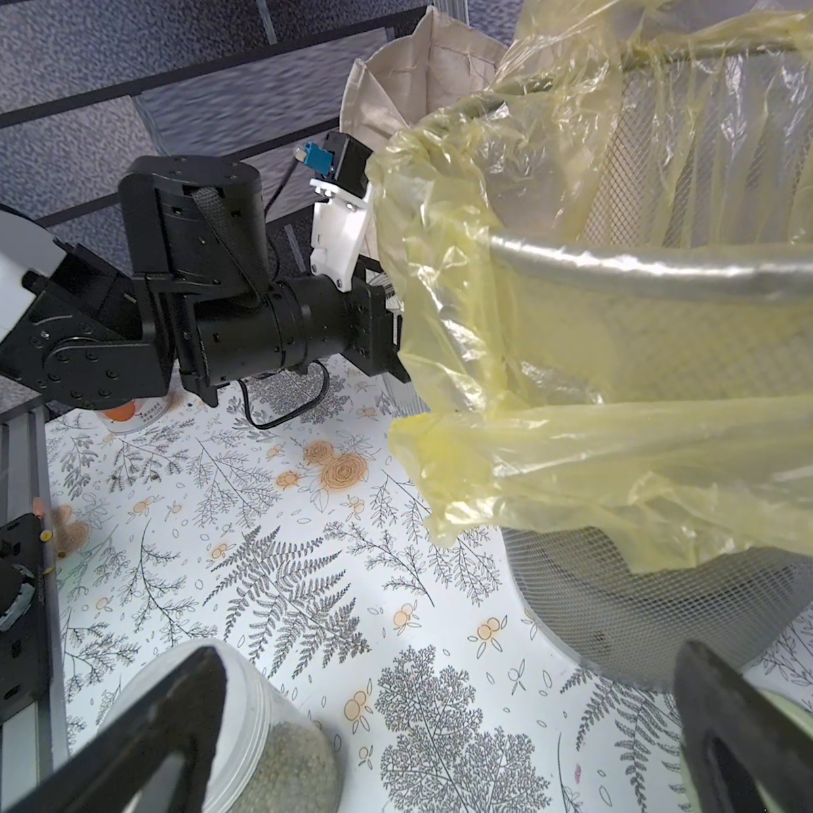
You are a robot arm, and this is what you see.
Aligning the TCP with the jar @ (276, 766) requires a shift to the left.
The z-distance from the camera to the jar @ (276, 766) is 7.9 inches.
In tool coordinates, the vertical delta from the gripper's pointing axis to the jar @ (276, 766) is 5.3 inches down.
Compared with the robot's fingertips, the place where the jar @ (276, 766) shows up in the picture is lower.
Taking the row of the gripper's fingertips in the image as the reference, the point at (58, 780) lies below it.
